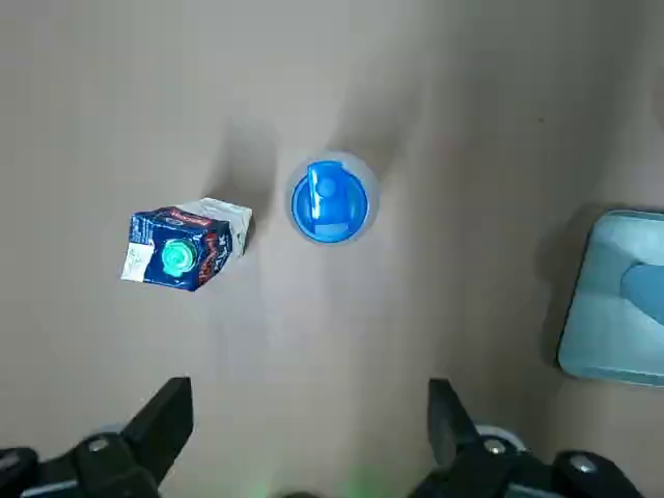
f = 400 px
Prompt: Say the depth of pixel 379,421.
Response: 64.6 cm

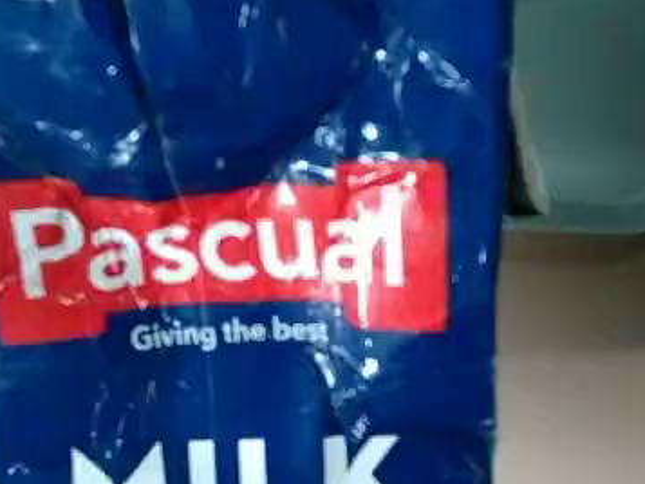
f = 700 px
Prompt: Say the depth of pixel 255,335.
Response: 7.8 cm

